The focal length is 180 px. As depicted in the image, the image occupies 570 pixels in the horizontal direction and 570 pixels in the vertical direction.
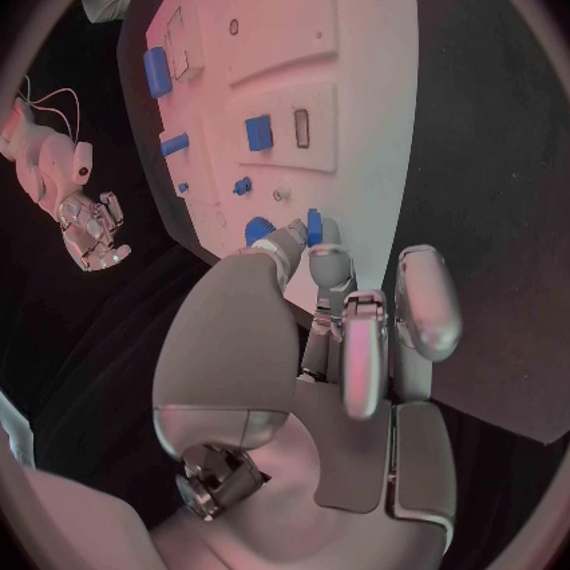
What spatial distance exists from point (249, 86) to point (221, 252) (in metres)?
0.245

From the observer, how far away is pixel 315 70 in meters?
0.093

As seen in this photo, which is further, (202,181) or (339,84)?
(202,181)

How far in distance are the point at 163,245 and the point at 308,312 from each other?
101.2 cm

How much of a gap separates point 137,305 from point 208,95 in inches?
40.50

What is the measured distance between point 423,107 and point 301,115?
88 mm

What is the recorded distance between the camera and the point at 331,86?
3.69 inches

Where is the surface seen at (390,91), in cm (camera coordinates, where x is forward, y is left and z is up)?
(7.8, -6.6, 9.8)

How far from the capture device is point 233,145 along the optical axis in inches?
6.79

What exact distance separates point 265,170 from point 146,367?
2.566ft

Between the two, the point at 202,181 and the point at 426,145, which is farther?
the point at 202,181

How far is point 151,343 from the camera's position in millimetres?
670

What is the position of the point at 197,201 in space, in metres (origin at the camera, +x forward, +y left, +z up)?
(0.262, 0.141, 0.105)

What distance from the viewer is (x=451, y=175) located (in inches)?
3.28

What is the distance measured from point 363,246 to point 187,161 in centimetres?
25.2

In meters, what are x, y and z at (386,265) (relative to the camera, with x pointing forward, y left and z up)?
(0.155, -0.094, 0.014)

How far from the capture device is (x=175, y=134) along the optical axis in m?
0.208

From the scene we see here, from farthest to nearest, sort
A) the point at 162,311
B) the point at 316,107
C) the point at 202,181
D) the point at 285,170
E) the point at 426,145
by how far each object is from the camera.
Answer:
the point at 162,311 → the point at 202,181 → the point at 285,170 → the point at 316,107 → the point at 426,145

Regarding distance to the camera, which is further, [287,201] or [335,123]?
[287,201]

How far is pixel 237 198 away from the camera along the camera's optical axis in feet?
0.733

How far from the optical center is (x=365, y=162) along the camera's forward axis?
116 millimetres

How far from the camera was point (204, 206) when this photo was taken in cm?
28.5

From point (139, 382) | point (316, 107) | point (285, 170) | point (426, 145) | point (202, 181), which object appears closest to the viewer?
point (426, 145)
